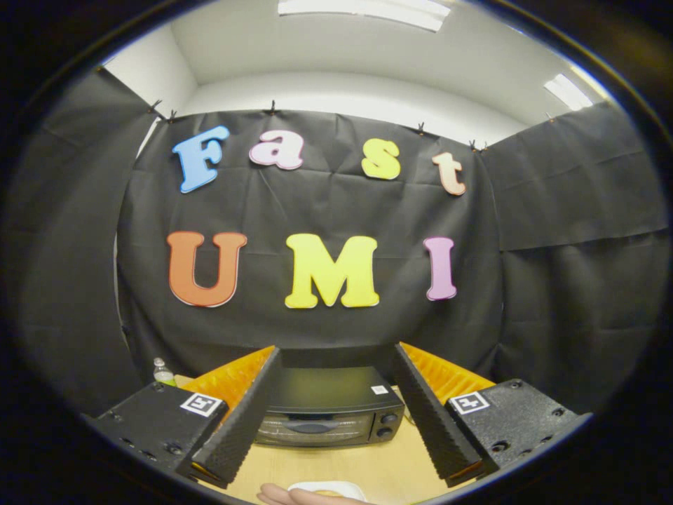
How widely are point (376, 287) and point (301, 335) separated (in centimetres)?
34.1

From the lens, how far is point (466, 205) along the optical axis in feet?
3.410

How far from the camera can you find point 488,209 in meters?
1.057

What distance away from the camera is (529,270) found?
2.702 feet

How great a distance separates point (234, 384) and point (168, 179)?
1.049 m

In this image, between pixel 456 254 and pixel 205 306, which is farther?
pixel 456 254

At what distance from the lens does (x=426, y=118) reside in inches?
46.37

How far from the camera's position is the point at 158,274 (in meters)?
0.665

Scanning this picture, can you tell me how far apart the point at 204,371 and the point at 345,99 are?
1.704 meters

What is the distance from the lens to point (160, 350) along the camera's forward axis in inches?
23.85

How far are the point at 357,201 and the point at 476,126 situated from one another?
4.329 ft

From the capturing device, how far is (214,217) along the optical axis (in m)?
0.781

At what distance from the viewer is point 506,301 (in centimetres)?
92.2

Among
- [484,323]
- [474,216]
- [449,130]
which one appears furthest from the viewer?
[449,130]

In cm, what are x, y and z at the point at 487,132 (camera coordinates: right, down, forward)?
(115.1, -108.0, 123.4)

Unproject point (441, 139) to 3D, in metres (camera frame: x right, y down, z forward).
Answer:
(0.641, -0.809, 1.148)

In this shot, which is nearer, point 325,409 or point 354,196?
point 325,409

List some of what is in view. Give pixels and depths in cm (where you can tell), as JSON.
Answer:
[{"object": "wooden table", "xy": [374, 470]}, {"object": "white plate", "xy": [326, 489]}, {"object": "small clear bottle", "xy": [163, 372]}, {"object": "black toaster oven", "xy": [332, 414], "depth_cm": 33.0}]
